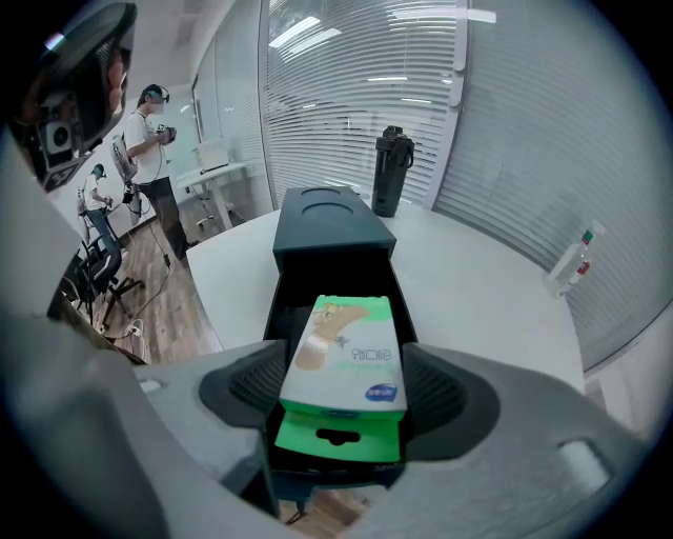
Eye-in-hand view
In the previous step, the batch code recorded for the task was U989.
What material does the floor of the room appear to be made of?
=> The floor appears to be made of wood or a wood-look laminate.
How far away from the viewer does the small package @ <348, 353> sit, in millimeters?
=> 96mm
i need the depth for the tabletop container @ <330, 225>
In millimeters, please.
=> 214mm
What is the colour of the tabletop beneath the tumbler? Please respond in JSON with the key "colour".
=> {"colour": "white"}
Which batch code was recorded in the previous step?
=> Batch code U989.
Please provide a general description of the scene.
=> A gripper is positioned over a table with a package between its jaws, in front of an open box. A tumbler and a bottle also stand on the table, near glass partitions fitted with blinds. In the background, two people wearing headgear are standing in the room, near an office chair and another table.
